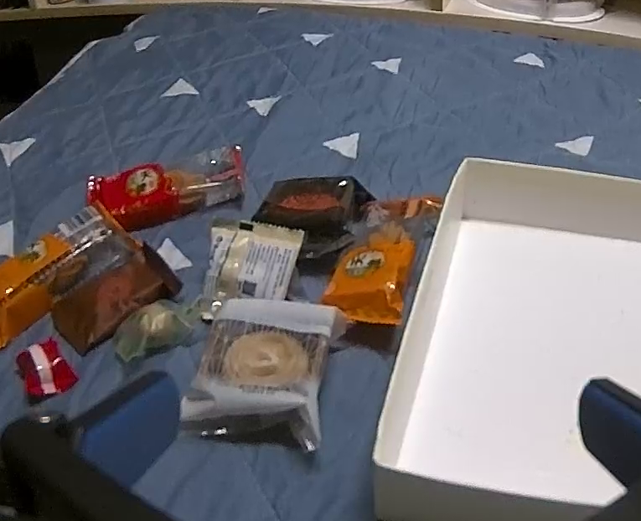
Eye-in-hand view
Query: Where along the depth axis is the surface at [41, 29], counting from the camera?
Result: 101.5 centimetres
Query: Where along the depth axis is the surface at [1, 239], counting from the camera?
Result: 45.2 centimetres
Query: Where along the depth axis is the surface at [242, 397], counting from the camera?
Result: 31.6 centimetres
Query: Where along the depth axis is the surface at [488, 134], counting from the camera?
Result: 55.0 centimetres
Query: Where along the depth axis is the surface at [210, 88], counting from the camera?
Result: 62.9 centimetres
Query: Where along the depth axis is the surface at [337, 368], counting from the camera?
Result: 36.7 centimetres
